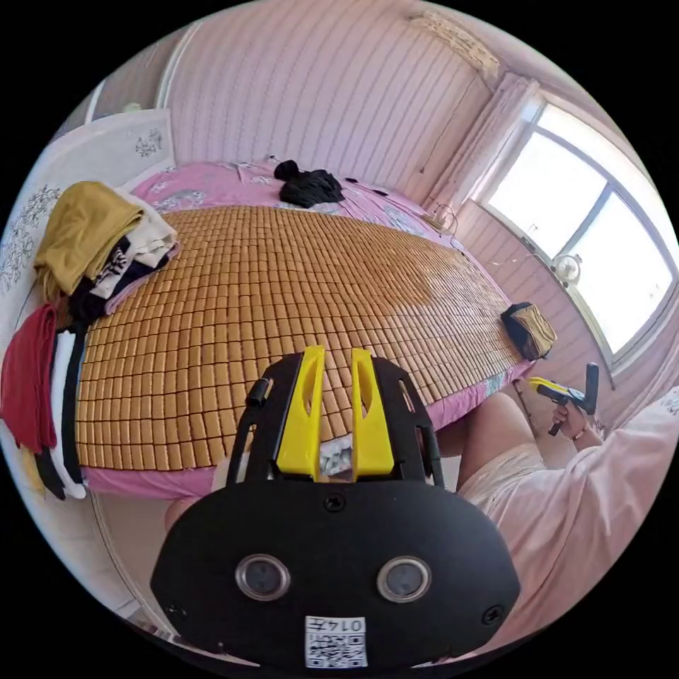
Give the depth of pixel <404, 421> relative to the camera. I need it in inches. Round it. 3 inches
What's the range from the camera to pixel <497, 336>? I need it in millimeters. 663 millimeters
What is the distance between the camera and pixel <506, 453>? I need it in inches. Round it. 11 inches
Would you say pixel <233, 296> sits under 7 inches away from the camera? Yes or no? no
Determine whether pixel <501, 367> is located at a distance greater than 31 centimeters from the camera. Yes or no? yes
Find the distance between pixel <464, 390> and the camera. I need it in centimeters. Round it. 44 centimeters
